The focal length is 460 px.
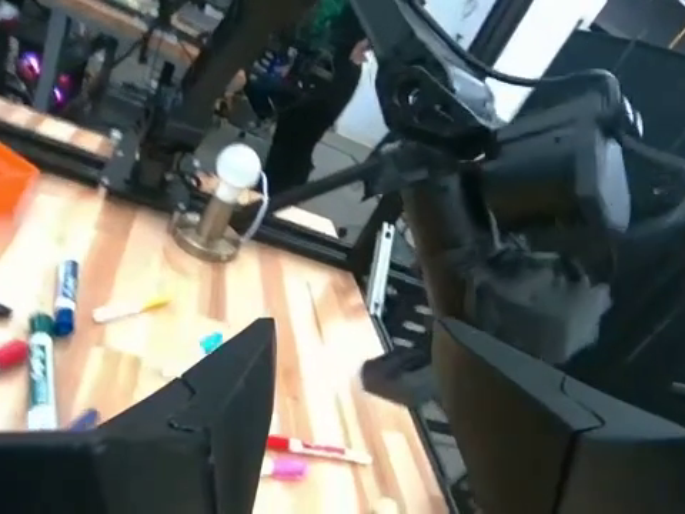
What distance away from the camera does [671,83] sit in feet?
6.958

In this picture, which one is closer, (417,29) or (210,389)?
(210,389)

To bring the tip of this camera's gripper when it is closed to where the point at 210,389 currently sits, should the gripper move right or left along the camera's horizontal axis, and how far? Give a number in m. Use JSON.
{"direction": "left", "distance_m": 0.024}

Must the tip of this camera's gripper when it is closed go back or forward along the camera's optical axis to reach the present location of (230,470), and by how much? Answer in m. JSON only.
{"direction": "back", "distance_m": 0.042}

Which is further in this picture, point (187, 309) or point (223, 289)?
point (223, 289)

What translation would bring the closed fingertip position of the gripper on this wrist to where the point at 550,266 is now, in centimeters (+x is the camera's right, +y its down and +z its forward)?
(11.7, -1.5, 16.8)

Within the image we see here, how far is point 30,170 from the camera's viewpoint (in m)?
0.493

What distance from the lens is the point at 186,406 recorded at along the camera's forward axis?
2.49 inches

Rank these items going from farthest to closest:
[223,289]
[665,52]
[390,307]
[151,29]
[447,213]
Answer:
1. [665,52]
2. [151,29]
3. [390,307]
4. [223,289]
5. [447,213]

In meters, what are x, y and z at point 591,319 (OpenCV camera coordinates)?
(0.146, 0.037, 0.279)

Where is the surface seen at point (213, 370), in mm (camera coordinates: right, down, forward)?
(-22, 19, 76)

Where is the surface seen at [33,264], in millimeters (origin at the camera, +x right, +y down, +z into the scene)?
(-319, 8, 456)

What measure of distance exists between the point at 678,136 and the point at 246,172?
7.112 ft

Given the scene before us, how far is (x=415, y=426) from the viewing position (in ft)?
1.801

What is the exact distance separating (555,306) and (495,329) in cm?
3.8

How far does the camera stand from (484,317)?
0.294m

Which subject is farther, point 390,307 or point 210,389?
point 390,307

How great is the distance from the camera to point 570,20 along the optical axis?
2.867 m

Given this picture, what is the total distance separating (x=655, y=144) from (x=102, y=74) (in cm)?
303.2

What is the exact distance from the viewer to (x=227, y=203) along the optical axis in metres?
0.617

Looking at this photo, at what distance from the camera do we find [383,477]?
0.458 meters

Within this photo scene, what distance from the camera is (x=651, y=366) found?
74.85 inches

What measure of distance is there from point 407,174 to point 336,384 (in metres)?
0.308

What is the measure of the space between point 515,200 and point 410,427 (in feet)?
1.181

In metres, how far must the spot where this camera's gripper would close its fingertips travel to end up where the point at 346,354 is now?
0.500

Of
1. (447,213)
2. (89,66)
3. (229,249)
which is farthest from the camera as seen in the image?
(89,66)
